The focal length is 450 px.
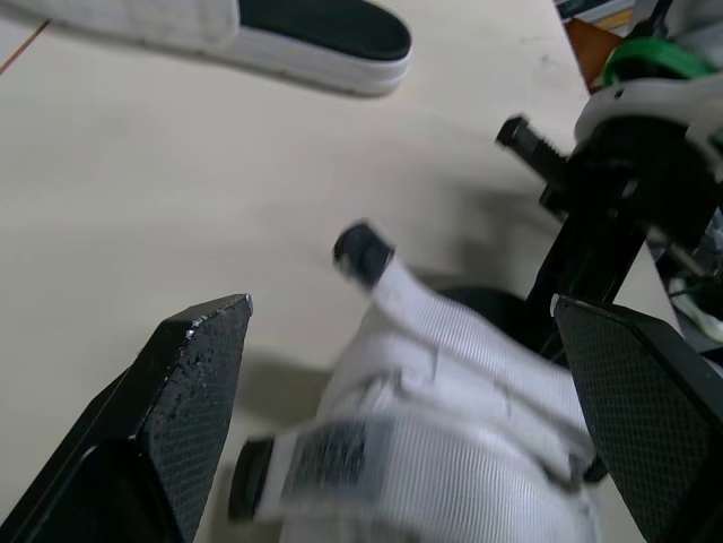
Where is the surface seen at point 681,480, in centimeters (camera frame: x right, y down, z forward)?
(4.5, 2.9, 6.2)

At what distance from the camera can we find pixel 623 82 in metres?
0.179

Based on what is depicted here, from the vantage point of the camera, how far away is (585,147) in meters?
0.189

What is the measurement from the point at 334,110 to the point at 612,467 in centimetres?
24.4

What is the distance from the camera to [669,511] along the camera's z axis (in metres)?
0.064

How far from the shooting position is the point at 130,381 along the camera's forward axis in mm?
63

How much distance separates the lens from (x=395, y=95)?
0.978 feet

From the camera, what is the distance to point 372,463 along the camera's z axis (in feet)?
0.335

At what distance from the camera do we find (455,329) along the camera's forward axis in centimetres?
13.0

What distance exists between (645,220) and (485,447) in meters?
0.119

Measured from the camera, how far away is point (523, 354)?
0.441 ft

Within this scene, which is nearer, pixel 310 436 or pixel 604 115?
pixel 310 436

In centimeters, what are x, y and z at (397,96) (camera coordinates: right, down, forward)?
(2.4, -11.8, 29.8)

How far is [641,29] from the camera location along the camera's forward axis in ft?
0.600

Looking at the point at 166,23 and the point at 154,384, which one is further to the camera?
the point at 166,23

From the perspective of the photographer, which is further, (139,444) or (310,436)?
(310,436)

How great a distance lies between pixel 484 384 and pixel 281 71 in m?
0.228

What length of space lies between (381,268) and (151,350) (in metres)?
0.077

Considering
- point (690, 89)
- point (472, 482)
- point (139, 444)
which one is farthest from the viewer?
point (690, 89)

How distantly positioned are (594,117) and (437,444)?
160 mm

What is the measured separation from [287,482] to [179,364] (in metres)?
0.063

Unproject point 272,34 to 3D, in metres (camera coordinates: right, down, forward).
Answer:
(-0.051, -0.138, 0.254)

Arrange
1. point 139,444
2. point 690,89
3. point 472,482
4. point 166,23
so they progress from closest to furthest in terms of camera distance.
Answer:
1. point 139,444
2. point 472,482
3. point 690,89
4. point 166,23
